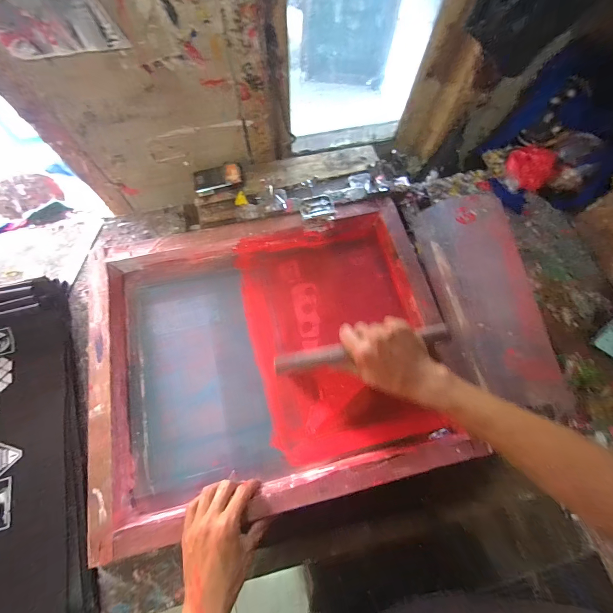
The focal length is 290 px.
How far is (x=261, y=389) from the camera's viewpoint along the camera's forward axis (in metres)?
0.476

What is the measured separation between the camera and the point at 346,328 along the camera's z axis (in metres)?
0.395

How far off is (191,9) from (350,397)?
0.587 m

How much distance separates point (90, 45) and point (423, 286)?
1.945 ft

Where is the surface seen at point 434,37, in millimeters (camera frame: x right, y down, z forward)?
(251, -530, 564)

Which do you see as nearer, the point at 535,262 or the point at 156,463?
the point at 156,463

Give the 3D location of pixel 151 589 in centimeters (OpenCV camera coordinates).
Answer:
(-20.9, 38.2, 38.7)

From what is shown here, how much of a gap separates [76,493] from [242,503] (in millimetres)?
251

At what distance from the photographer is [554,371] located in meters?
0.441

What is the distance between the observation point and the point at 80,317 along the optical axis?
505mm

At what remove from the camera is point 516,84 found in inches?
24.24

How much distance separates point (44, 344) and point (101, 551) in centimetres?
31.1

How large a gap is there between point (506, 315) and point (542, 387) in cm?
12.5

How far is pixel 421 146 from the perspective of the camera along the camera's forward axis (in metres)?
0.793

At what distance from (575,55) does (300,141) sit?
56.2cm

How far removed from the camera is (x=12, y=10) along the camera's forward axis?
33.7 centimetres

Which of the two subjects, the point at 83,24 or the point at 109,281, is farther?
the point at 109,281

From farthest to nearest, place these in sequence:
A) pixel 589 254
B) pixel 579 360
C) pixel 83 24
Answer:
pixel 589 254, pixel 579 360, pixel 83 24

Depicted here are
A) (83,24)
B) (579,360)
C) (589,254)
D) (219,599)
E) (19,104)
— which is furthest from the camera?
(589,254)

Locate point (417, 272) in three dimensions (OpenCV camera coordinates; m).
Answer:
(0.194, -0.060, 0.499)

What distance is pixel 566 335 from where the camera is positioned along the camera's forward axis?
0.517m

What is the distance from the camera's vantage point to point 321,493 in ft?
1.274

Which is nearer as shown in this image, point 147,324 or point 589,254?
point 147,324
